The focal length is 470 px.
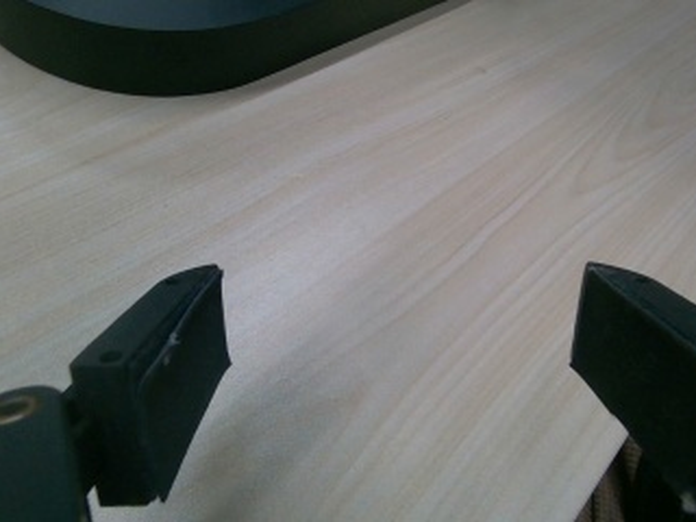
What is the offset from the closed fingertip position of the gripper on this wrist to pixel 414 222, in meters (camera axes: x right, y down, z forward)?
(0.015, -0.023, 0.073)

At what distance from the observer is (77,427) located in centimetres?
6.3

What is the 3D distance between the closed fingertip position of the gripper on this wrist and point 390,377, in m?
0.050

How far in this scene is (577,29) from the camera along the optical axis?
11.23 inches

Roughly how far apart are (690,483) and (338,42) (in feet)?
0.700

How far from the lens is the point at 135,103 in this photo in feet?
0.599

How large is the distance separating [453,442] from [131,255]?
0.119 m

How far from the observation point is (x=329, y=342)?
15.5 centimetres

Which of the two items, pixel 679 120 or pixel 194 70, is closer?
pixel 194 70

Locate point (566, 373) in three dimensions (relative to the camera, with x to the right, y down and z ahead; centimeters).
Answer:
(7.9, 4.0, 16.8)

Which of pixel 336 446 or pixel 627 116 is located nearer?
pixel 336 446

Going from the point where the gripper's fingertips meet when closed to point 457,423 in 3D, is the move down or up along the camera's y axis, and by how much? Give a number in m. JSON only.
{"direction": "down", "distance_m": 0.045}

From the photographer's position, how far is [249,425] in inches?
5.41

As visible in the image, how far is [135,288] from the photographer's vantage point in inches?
5.88

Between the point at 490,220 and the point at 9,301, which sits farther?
the point at 490,220

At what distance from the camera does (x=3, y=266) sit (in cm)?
14.3

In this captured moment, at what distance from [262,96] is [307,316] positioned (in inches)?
3.92

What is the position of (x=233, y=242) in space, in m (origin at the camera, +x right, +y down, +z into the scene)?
(-0.040, -0.006, 0.164)

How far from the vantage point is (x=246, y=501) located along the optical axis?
12.8 centimetres

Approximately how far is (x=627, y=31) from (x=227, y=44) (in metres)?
0.265

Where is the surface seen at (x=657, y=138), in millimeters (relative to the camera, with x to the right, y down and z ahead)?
(167, -66, 251)

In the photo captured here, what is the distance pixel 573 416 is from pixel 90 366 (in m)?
0.153

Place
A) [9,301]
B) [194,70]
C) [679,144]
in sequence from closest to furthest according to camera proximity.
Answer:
[9,301] < [194,70] < [679,144]

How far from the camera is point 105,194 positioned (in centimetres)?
16.2

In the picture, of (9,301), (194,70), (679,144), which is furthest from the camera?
(679,144)

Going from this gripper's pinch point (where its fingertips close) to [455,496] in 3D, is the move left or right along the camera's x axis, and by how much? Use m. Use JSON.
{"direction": "right", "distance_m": 0.021}

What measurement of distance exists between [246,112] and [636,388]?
0.550 ft
